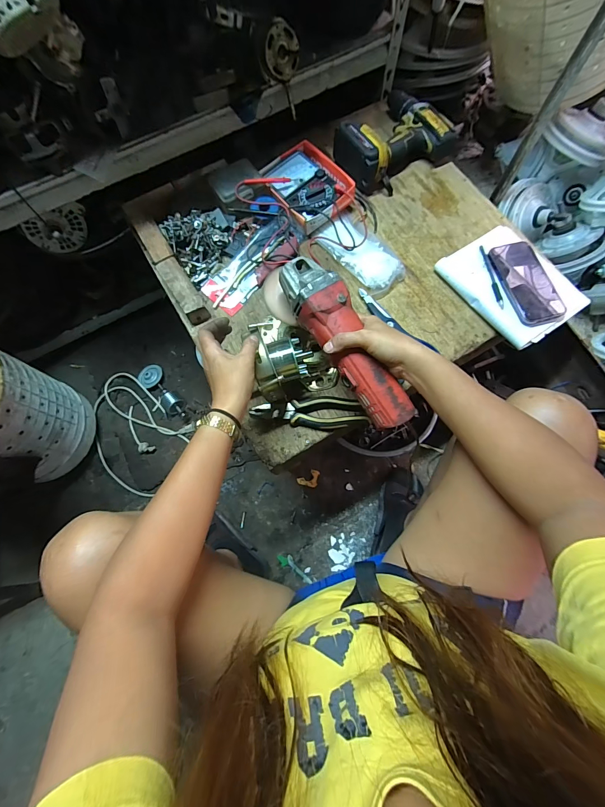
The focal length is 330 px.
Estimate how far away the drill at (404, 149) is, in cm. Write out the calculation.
Edge pixels: (347, 174), (441, 114)
True span ≈ 22.9 cm
Apparent span = sqrt((441 - 347)^2 + (174 - 114)^2) = 112 px
Depth = focal length * true span / apparent span = 330 * 22.9 / 112 = 67.5 cm
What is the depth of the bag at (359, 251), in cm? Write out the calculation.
Edge pixels: (328, 223), (395, 285)
True span ≈ 17.5 cm
Apparent span = sqrt((395 - 328)^2 + (285 - 223)^2) = 91 px
Depth = focal length * true span / apparent span = 330 * 17.5 / 91 = 63.5 cm
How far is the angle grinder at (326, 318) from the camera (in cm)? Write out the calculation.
Edge pixels: (279, 267), (415, 415)
True span ≈ 27.3 cm
Apparent span = sqrt((415 - 279)^2 + (415 - 267)^2) = 201 px
Depth = focal length * true span / apparent span = 330 * 27.3 / 201 = 44.8 cm
